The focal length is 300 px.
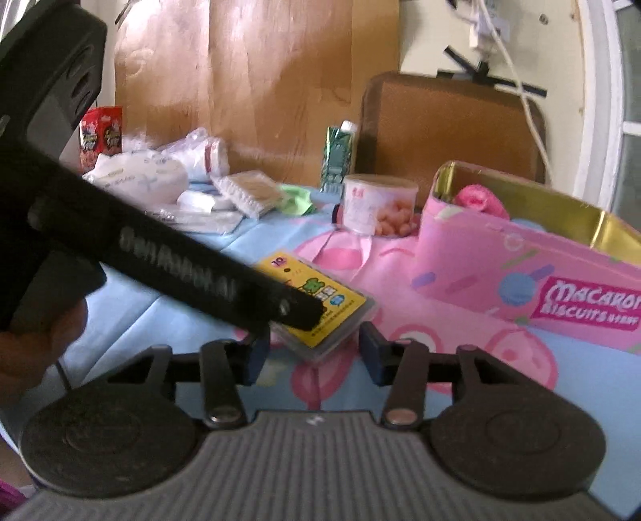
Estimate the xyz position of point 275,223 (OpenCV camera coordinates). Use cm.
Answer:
(-4.2, -3.8, 30.8)

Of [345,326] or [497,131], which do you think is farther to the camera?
[497,131]

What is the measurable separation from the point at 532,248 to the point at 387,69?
427 millimetres

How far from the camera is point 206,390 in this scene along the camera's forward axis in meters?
0.065

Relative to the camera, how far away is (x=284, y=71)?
1.555ft

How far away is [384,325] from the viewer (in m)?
0.167

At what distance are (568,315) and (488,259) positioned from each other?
7.6 cm

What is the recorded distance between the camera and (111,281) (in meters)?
0.187

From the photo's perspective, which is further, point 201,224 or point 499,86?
point 499,86

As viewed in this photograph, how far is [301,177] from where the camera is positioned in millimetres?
554

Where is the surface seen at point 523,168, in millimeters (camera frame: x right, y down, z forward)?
(362, -160, 411)

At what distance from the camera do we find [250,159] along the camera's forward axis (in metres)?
0.569

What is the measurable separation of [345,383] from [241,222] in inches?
8.88

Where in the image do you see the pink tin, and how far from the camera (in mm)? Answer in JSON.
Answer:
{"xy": [521, 277], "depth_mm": 158}

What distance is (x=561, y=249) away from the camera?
0.138m

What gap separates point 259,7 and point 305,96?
22.4cm

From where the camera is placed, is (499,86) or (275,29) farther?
(275,29)

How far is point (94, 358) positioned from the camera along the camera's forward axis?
12.1cm
